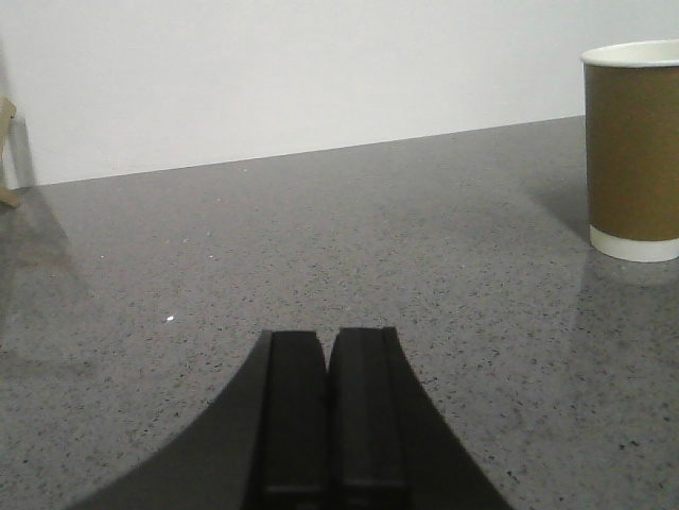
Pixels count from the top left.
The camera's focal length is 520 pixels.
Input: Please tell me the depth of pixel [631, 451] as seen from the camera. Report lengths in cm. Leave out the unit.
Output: 22
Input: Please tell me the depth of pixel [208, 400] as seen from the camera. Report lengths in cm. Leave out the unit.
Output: 28
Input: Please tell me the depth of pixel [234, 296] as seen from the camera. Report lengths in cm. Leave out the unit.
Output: 37
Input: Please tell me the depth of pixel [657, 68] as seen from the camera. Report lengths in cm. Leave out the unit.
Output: 29
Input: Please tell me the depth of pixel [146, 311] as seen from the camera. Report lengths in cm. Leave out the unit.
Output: 37
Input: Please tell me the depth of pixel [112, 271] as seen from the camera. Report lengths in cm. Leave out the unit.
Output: 43
